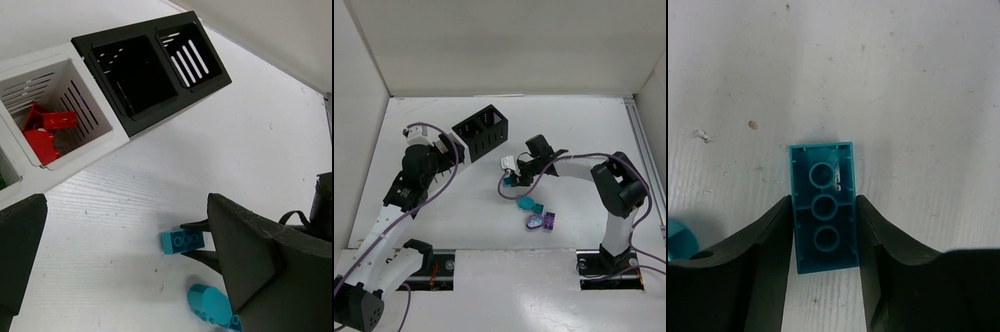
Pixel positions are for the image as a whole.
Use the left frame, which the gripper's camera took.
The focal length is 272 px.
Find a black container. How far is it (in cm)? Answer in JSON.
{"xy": [182, 106], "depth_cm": 29.9}
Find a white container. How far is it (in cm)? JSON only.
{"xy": [86, 154], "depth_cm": 23.0}
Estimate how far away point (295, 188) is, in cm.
59.8
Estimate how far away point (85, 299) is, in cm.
32.7
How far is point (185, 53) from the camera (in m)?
0.37
